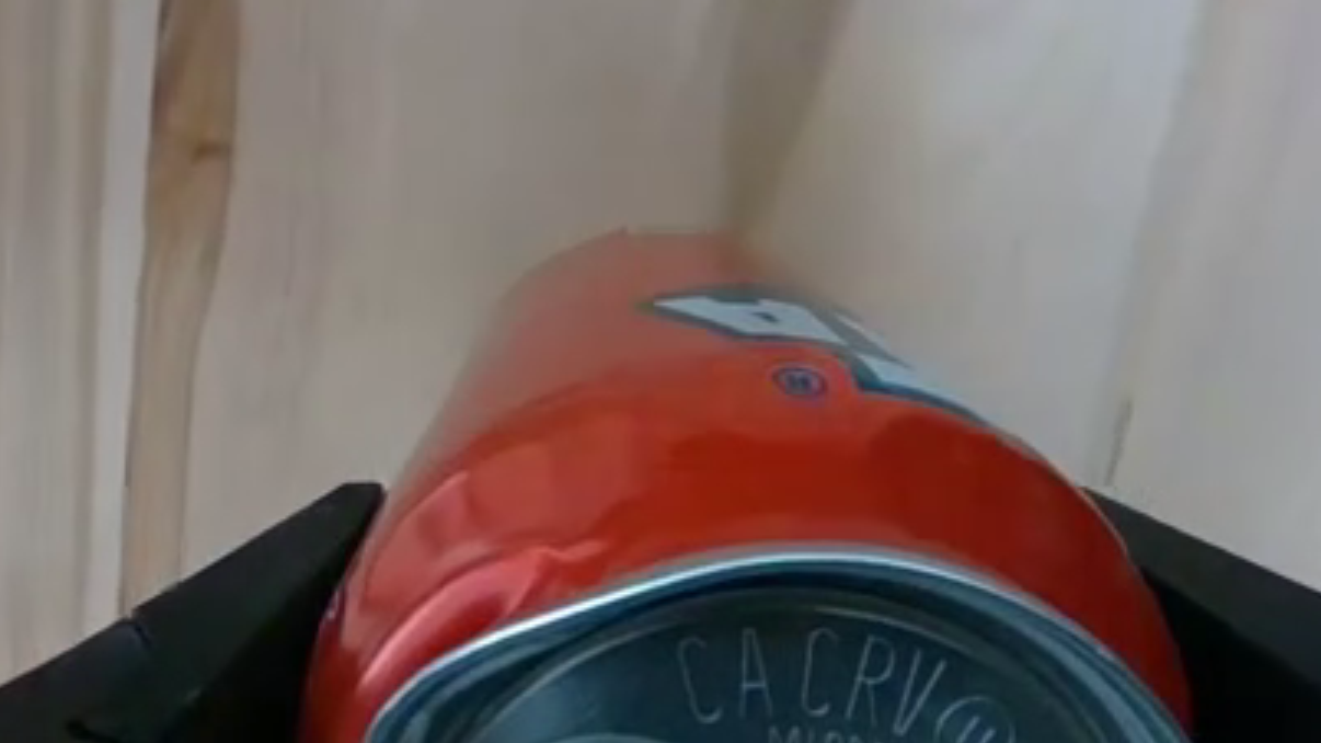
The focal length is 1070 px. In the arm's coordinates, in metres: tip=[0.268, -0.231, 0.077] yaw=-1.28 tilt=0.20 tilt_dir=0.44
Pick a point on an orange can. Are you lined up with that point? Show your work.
Orange can: at (750, 524)
Spot straight below the gripper: (706, 536)
Error right in the picture: about 0.000 m
Error up in the picture: about 0.017 m
Picture right, in the arm's axes = (cos(yaw), sin(yaw)) = (cos(-1.28), sin(-1.28)) = (0.287, -0.958)
Picture up, in the arm's axes = (-sin(yaw), cos(yaw)) = (0.958, 0.287)
Move = error right * picture right + error up * picture up = 0.000 * (0.287, -0.958) + 0.017 * (0.958, 0.287) = (0.016, 0.005) m
Target = tip + move = (0.268, -0.231) + (0.016, 0.005) = (0.284, -0.226) m
Length of the move = sqrt(0.016^2 + 0.005^2) = 0.017 m
Lined up (within 0.02 m)? 0.017 < 0.02, so yes
